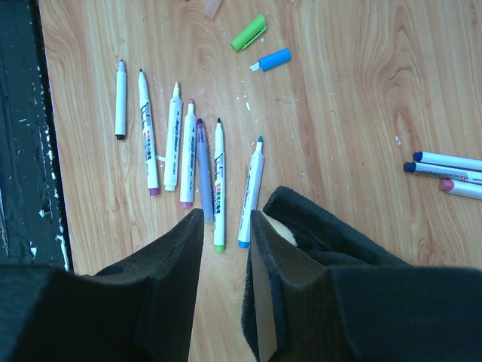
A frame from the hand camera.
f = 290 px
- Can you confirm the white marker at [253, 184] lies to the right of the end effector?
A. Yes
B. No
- A
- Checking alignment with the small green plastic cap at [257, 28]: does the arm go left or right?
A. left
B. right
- B
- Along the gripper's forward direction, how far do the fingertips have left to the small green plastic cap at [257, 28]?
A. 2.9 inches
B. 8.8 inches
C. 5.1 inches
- B
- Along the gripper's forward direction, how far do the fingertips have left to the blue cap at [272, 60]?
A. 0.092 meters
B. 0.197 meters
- B
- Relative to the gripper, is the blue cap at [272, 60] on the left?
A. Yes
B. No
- B
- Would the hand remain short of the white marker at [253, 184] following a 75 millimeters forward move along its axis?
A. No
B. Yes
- B
